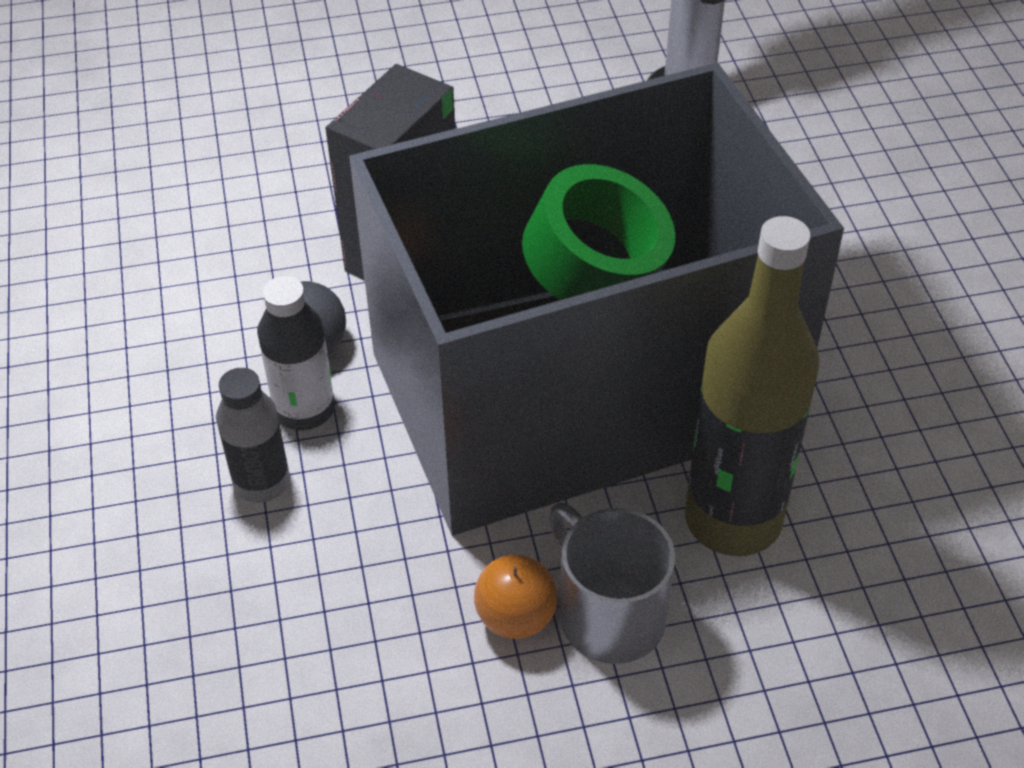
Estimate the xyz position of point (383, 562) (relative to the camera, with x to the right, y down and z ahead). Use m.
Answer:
(-0.097, 0.135, 1.117)

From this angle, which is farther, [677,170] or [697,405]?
[677,170]

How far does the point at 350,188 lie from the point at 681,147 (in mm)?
275

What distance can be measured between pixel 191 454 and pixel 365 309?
20.5 cm

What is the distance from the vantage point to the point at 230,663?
3.486 ft

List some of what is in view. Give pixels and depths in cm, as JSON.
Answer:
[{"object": "mug", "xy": [616, 570], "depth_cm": 110.3}, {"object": "bottle", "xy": [295, 356], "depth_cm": 113.2}]

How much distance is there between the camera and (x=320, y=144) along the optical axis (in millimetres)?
1429

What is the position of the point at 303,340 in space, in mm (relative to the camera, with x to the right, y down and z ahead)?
(-159, -33, 1128)

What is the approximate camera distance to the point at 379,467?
1176 mm

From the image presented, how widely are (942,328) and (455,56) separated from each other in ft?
1.878

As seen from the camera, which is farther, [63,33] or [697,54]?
[63,33]

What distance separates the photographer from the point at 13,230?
135.5cm

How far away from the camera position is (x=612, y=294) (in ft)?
3.256

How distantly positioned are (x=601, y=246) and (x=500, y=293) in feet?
0.309

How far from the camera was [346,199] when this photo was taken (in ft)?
4.071

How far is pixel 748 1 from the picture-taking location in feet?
5.161

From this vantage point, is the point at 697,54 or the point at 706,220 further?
the point at 697,54

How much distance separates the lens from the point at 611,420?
1.098 m
